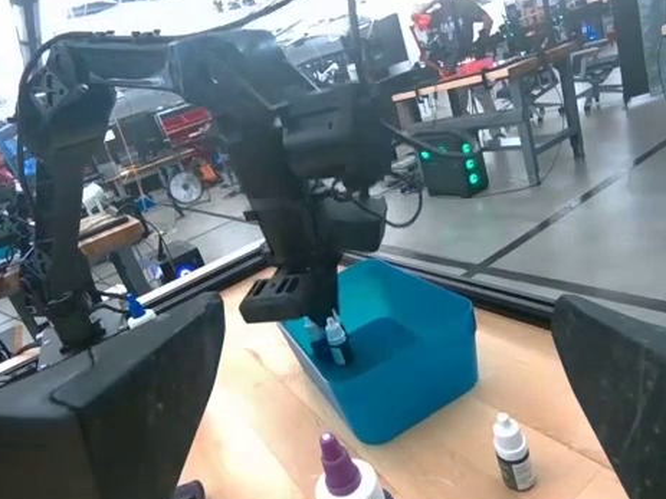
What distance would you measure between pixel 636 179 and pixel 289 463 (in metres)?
3.046

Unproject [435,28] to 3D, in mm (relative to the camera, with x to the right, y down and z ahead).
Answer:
(762, -1649, 3418)

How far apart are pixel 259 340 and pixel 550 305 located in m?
0.331

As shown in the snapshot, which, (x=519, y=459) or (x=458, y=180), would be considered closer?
(x=519, y=459)

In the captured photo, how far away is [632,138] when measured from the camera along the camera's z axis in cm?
335.7

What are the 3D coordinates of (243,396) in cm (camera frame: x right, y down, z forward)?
(-8.9, 14.6, 46.6)

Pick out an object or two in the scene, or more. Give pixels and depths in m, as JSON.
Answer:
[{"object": "tray", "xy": [410, 368], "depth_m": 0.343}, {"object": "held bottle", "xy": [337, 338], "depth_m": 0.463}]

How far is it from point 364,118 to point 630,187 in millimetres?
2878

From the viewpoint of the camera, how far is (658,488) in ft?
0.247

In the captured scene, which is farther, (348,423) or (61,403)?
(348,423)

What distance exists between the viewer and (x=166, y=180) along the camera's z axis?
4396 mm

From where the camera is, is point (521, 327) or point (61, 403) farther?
point (521, 327)

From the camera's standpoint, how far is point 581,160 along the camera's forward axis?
3.309 meters

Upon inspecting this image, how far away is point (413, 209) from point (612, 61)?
2.251 meters

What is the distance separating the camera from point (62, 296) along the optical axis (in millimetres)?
635

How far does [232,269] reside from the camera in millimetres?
802

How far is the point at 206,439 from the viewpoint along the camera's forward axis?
422mm

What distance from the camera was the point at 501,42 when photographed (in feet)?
10.999
